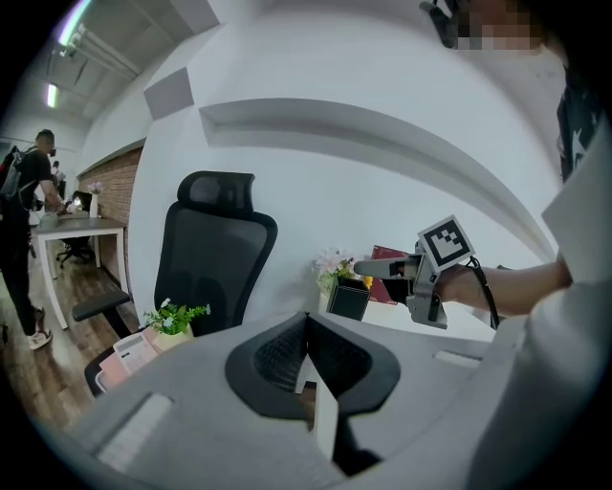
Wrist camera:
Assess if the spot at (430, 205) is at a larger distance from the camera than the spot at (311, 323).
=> Yes.
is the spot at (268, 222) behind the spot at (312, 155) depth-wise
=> No.
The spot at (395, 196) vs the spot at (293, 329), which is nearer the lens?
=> The spot at (293, 329).
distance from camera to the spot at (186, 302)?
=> 16.9 in.
